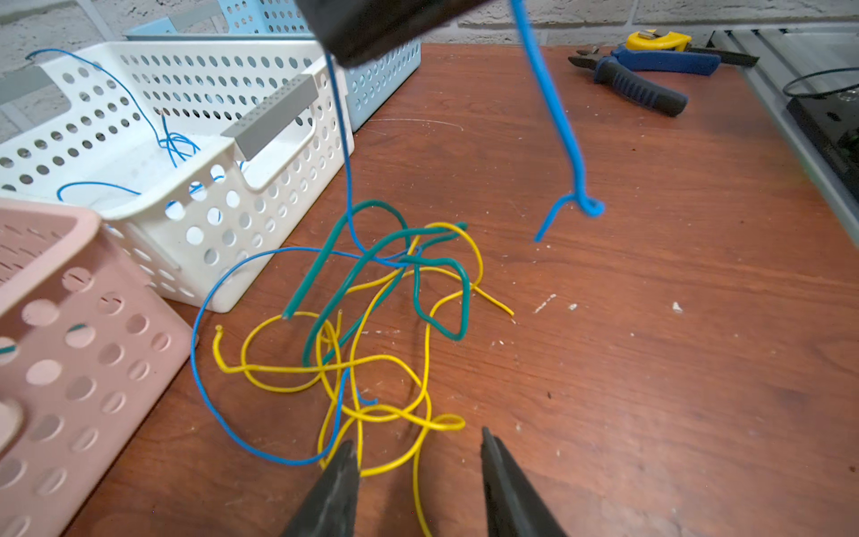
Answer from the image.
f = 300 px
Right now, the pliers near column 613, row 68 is 39.9 cm from the gripper tips.
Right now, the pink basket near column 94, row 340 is 13.9 cm from the gripper tips.
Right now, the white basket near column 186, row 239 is 14.7 cm from the gripper tips.
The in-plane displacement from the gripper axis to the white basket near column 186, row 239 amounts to 11.8 cm left and 3.5 cm up.
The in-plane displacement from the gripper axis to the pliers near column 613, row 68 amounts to 20.3 cm right and 12.8 cm up.
